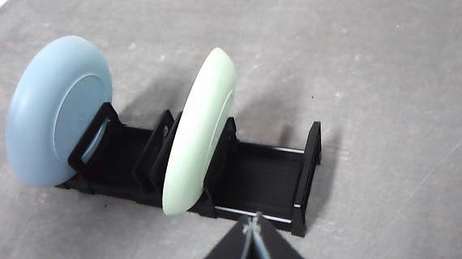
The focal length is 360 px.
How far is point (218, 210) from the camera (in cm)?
46.1
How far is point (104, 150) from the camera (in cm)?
53.6
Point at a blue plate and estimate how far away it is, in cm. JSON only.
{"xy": [57, 112], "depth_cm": 43.3}
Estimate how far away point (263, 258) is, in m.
0.098
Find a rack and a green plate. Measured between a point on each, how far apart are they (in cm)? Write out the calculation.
Rack: at (263, 176), depth ≈ 49.3 cm
Green plate: at (196, 132), depth ≈ 33.0 cm
Difference across the image ≈ 8.3 cm
Depth difference = 49.3 - 33.0 = 16.3 cm
Straight-line distance = sqrt(difference across the image^2 + depth difference^2) = sqrt(8.3^2 + 16.3^2) = 18.3 cm
